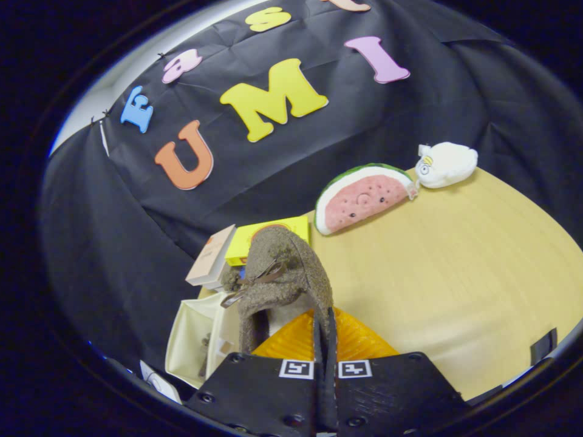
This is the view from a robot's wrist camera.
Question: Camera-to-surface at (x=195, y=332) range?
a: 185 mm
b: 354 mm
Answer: b: 354 mm

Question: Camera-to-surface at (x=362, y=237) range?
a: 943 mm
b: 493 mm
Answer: b: 493 mm

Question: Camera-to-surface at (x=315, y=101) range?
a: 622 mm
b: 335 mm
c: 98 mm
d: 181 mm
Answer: a: 622 mm

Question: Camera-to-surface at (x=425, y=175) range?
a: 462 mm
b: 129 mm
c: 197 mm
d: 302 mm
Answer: a: 462 mm

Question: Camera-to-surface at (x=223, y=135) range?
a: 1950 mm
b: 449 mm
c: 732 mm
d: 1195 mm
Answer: c: 732 mm

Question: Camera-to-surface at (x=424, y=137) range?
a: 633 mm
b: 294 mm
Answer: a: 633 mm

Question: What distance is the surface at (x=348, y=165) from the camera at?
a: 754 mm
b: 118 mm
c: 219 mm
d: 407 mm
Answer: a: 754 mm

